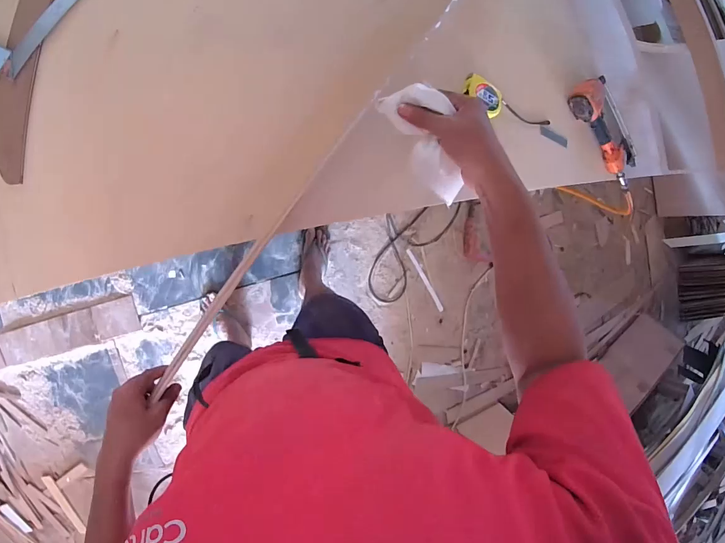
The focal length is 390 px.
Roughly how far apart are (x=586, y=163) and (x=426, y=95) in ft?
1.588

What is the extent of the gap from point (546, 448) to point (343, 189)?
1.319 ft

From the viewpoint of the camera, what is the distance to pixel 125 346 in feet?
4.005

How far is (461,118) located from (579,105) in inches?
17.31

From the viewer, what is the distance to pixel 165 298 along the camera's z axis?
125.9 cm

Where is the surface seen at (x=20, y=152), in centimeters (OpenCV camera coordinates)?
(-47.4, -18.0, 36.4)

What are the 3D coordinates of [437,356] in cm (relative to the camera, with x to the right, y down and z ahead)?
(33.8, 37.1, 165.3)

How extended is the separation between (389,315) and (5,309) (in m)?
1.608

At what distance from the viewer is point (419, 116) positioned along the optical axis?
413mm

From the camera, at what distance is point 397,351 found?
159.2cm

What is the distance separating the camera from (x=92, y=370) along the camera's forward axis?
1.184 metres

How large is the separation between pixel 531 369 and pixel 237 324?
114.3 cm

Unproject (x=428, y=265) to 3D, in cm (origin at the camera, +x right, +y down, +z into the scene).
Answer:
(27.7, -2.6, 159.7)

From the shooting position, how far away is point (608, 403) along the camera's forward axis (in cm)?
28.0

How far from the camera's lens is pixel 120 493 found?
336 millimetres

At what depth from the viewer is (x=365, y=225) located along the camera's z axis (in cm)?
148.6

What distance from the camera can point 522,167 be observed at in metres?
0.638

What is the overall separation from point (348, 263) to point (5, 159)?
121.4 centimetres
